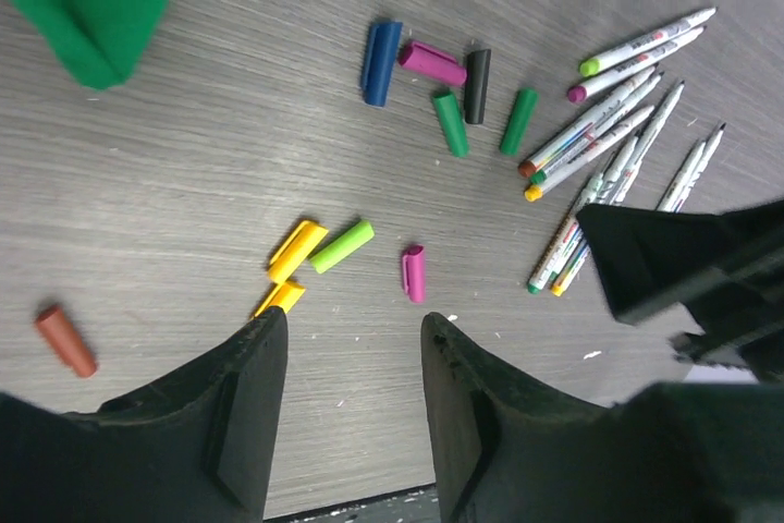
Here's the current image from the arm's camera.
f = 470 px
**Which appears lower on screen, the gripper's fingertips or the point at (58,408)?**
the point at (58,408)

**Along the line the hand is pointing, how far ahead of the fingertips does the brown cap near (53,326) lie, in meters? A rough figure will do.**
0.04

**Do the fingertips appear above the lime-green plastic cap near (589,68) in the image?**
no

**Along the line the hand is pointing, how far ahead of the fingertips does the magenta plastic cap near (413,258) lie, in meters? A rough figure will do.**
0.12

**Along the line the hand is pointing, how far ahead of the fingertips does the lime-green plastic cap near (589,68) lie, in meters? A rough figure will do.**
0.21

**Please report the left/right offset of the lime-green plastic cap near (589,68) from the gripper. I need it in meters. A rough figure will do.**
0.15 right

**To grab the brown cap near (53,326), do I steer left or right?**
left

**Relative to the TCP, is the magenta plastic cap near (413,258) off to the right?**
yes

